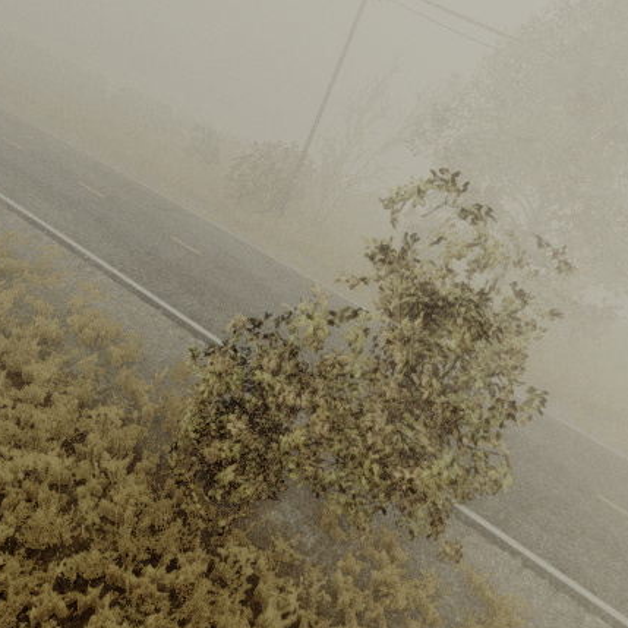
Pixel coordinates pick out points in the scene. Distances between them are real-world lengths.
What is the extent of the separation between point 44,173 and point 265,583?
1693 centimetres

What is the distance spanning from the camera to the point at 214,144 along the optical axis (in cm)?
2963

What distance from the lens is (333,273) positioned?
20.8m

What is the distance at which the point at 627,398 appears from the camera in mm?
20105

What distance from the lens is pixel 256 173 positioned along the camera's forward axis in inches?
933

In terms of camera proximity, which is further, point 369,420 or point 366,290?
point 366,290

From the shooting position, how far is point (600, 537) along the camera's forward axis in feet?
36.9

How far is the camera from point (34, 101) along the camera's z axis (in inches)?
1112

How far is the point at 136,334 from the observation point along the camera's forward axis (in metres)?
11.1

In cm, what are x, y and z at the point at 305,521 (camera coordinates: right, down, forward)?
(-19, 365, 863)

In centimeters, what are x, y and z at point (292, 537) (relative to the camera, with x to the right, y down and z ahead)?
(-41, 376, 825)

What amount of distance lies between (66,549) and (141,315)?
6.41 m

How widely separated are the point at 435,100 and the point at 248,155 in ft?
32.1

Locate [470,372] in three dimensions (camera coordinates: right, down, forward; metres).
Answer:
(2.24, 0.81, 7.02)

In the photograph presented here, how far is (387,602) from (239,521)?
102 inches

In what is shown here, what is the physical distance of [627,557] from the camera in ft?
36.2

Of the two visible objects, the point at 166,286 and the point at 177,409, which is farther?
the point at 166,286

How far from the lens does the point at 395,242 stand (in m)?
29.1

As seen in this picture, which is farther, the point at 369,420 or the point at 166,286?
the point at 166,286

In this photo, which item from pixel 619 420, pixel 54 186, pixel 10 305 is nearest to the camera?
pixel 10 305

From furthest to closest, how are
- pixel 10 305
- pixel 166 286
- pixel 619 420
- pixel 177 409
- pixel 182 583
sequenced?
pixel 619 420, pixel 166 286, pixel 10 305, pixel 177 409, pixel 182 583
